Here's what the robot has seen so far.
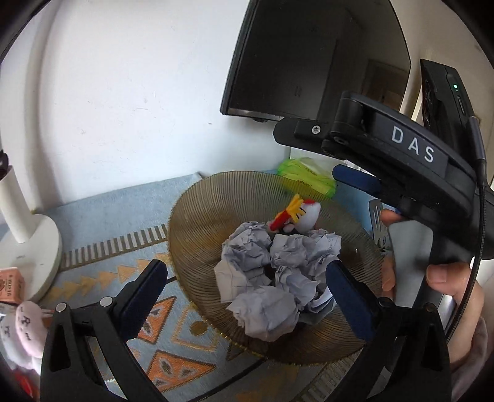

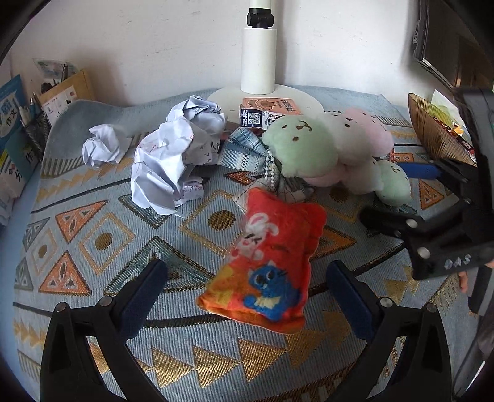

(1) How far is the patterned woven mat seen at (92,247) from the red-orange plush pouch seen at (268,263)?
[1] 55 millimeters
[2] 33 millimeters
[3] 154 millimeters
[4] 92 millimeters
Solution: [3]
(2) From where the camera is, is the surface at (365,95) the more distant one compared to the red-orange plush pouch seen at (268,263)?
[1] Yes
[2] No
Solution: [1]
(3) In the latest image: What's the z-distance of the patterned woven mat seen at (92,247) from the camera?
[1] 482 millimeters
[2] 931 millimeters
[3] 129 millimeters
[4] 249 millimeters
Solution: [3]
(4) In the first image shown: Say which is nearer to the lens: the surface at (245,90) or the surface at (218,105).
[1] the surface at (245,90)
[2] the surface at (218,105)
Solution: [1]
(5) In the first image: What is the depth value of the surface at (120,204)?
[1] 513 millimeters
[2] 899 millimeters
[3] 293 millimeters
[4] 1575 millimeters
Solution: [3]
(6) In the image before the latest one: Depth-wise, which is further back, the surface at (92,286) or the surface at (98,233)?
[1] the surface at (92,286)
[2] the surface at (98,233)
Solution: [2]
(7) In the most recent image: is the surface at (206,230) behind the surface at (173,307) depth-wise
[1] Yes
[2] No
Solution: [1]
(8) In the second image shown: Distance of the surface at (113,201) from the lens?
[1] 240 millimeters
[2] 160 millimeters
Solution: [2]
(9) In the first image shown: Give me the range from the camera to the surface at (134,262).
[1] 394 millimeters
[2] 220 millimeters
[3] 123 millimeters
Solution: [2]
